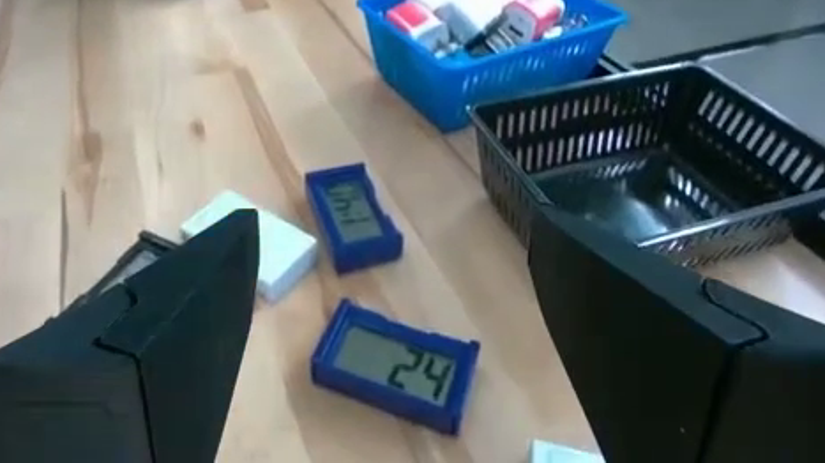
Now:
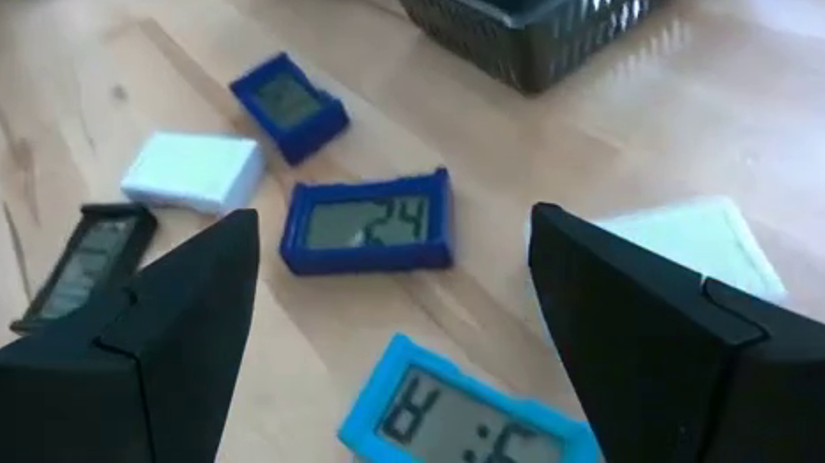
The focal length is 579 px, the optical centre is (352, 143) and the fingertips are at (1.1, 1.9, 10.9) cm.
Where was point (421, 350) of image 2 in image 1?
out of view
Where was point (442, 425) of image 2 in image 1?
out of view
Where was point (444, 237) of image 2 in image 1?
[459, 409]
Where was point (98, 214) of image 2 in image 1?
[149, 243]
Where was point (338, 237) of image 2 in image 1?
[365, 366]
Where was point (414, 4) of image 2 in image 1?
[491, 173]
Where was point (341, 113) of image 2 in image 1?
[399, 247]
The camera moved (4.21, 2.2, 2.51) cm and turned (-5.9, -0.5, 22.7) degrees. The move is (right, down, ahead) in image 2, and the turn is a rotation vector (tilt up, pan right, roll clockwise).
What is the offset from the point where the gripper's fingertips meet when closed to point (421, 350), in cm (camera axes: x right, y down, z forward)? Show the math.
Same point in image 1: out of view, so can't triangulate
Depth by eye ≈ 17.1 cm
Right of the camera = (x - centre x) * depth / focal length = (421 - 352) * 17.1 / 579 = 2.0 cm
Down from the camera = (y - centre y) * depth / focal length = (350 - 143) * 17.1 / 579 = 6.1 cm
From the fingertips = (right, down, depth) - fingertips = (2.0, 6.1, 17.1) - (1.1, 1.9, 10.9) = (0.9, 4.2, 6.2) cm
Between the fingers? no
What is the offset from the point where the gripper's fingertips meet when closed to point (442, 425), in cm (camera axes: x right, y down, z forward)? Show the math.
Same point in image 1: out of view, so can't triangulate
Depth by eye ≈ 15.7 cm
Right of the camera = (x - centre x) * depth / focal length = (442 - 352) * 15.7 / 579 = 2.4 cm
Down from the camera = (y - centre y) * depth / focal length = (425 - 143) * 15.7 / 579 = 7.6 cm
From the fingertips = (right, down, depth) - fingertips = (2.4, 7.6, 15.7) - (1.1, 1.9, 10.9) = (1.3, 5.7, 4.8) cm
Between the fingers? no
